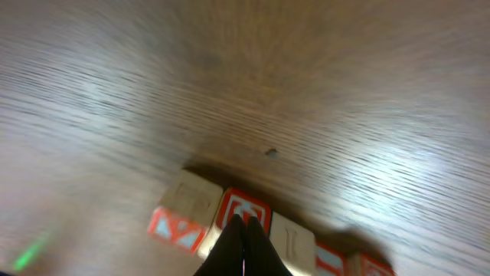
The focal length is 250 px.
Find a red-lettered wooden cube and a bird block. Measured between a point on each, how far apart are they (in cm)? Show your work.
Red-lettered wooden cube: at (181, 222), depth: about 12.7 cm
Bird block: at (292, 238), depth: about 14.2 cm
Gap across the image: about 6.2 cm
Depth gap = 14.2 - 12.7 = 1.5 cm
Distance = sqrt(gap across the image^2 + depth gap^2) = sqrt(6.2^2 + 1.5^2) = 6.4 cm
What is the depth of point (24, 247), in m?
0.281
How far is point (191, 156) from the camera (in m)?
0.141
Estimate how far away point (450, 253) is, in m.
0.139
